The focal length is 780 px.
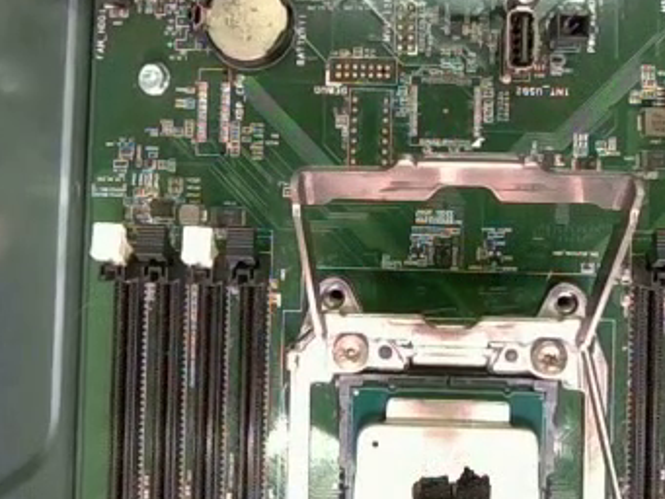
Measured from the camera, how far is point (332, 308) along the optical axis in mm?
189

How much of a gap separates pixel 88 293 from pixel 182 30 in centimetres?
6.8

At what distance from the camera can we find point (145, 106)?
193 millimetres

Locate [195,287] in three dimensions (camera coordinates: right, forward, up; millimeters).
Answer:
(-32, 188, -9)

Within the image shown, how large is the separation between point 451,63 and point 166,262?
0.082 metres

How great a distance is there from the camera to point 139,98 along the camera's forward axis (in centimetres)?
19.3

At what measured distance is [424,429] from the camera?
0.180 metres

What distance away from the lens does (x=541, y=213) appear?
7.21 inches

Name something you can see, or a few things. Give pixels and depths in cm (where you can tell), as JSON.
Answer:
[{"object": "thin silver-grey metal cpu cover", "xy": [465, 178]}, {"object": "green motherboard", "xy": [414, 106], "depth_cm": 18.6}]

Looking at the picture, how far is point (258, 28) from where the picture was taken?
0.604 ft

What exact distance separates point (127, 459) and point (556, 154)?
4.98 inches

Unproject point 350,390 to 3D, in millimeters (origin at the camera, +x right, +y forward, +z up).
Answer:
(4, 186, -33)

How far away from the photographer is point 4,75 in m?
0.162

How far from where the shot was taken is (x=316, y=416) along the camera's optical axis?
0.623ft
